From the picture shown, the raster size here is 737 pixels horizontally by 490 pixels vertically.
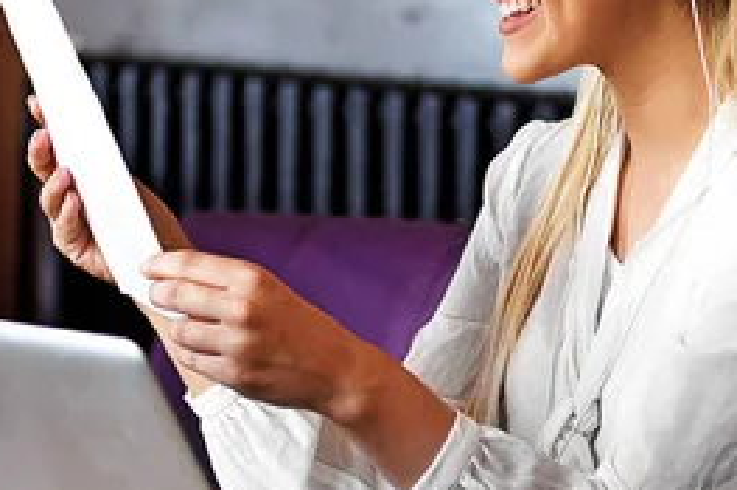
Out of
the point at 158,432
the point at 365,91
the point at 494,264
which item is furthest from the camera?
the point at 365,91

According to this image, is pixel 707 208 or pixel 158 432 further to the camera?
pixel 707 208

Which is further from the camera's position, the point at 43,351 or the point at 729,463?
the point at 729,463

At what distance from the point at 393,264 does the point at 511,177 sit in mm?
1026

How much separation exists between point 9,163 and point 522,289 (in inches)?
121

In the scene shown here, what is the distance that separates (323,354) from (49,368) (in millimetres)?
256

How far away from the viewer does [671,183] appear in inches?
111

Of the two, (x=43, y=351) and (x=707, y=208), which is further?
(x=707, y=208)

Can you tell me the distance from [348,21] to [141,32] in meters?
0.59

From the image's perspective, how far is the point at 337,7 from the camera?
5.75 m

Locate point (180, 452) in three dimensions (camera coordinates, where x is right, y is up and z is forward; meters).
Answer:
(-0.09, -0.10, 2.00)

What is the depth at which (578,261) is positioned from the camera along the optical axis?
9.46 ft

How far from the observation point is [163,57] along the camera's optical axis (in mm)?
6148

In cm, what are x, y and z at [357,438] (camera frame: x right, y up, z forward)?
(-1, -11, 238)

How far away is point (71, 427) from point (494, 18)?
3.33m

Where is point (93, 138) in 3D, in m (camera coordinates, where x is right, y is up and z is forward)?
(-0.15, 0.06, 2.32)

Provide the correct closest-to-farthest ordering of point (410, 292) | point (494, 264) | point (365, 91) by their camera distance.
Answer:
point (494, 264) < point (410, 292) < point (365, 91)

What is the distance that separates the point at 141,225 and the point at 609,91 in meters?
0.71

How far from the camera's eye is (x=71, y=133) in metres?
2.35

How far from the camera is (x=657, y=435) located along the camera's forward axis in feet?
8.31

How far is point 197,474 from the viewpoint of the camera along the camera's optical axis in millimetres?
2001

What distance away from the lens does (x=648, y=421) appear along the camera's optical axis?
254 cm

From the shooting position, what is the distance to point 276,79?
560 cm
